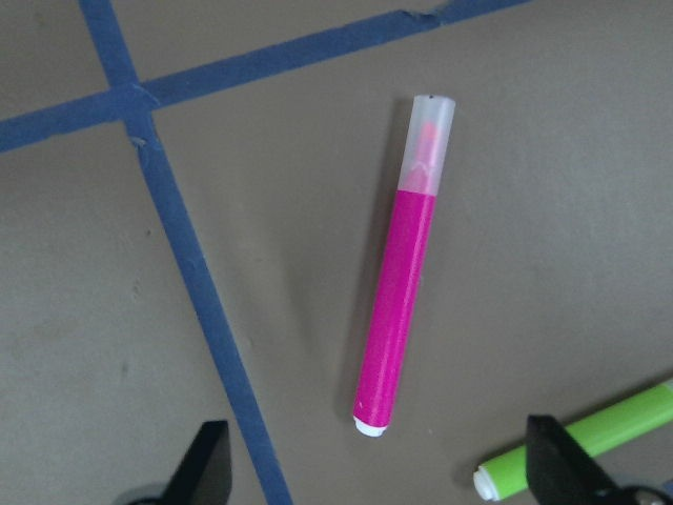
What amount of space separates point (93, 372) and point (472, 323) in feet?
0.498

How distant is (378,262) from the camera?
0.642 feet

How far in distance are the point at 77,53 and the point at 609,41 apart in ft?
0.654

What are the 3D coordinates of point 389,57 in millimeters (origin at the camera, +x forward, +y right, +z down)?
(182, 19, -73)

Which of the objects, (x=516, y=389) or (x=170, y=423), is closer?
(x=170, y=423)

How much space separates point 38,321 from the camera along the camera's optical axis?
0.588 ft

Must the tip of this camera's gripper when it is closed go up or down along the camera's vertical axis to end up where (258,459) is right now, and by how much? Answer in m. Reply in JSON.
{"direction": "down", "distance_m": 0.028}

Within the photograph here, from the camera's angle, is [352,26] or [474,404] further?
[474,404]

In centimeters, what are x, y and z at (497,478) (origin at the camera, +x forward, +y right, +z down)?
(20.7, 6.8, 9.6)

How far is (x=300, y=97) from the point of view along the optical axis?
0.180m

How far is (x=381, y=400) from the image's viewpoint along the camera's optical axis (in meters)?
0.191

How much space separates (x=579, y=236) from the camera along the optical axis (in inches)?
8.11

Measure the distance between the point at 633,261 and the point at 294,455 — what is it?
0.549 ft

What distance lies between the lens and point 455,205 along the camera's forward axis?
0.196 meters

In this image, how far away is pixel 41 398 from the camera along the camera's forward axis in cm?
18.4

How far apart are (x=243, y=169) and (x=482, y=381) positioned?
0.133 meters

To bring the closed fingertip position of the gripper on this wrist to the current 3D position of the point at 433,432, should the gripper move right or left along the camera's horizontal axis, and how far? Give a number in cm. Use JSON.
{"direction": "right", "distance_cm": 2.9}

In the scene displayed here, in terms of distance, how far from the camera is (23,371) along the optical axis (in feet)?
0.595

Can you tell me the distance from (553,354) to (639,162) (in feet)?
0.291

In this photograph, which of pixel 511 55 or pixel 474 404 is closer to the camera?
pixel 511 55

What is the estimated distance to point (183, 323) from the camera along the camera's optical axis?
187 mm

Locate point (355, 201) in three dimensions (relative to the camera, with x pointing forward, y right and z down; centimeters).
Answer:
(19.0, 0.7, -2.0)

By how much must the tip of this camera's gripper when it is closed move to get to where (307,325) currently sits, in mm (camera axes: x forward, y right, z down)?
(35, -24, -28)

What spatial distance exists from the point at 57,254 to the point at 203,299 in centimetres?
5.4

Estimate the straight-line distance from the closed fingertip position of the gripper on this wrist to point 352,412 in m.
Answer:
0.046
